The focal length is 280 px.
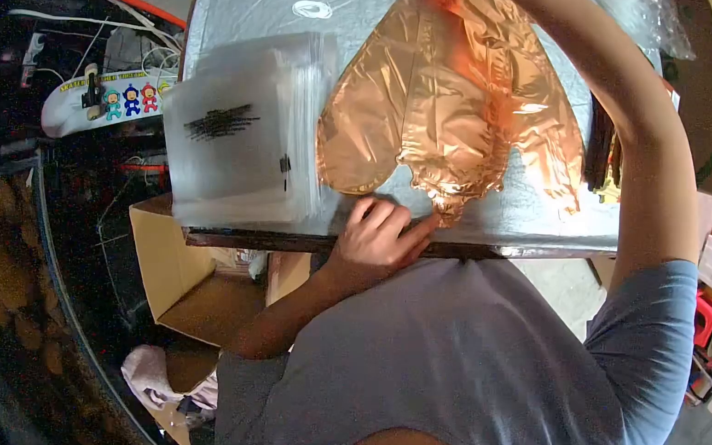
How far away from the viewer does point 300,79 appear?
0.326 metres

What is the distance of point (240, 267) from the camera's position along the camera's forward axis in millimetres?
1026

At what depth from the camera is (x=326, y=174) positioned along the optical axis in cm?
36.5

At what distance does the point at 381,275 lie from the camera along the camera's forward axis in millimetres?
328

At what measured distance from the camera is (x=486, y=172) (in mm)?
344

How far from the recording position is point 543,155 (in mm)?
327

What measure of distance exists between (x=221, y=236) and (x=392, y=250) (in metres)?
0.266

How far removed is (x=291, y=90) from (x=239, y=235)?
21.9 cm

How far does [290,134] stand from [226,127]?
0.098m

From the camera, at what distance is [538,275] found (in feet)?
3.924

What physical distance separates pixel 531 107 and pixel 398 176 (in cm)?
21.7

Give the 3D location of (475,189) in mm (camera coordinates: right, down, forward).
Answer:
(158, -44, 350)

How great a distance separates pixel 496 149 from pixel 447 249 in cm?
15.3

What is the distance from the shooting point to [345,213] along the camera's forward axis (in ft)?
1.231

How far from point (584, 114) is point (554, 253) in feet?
0.736

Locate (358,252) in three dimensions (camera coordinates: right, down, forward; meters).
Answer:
(0.003, 0.035, 0.326)

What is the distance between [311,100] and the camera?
0.336m

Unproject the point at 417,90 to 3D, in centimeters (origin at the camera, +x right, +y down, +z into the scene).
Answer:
(7.5, -17.1, 32.8)
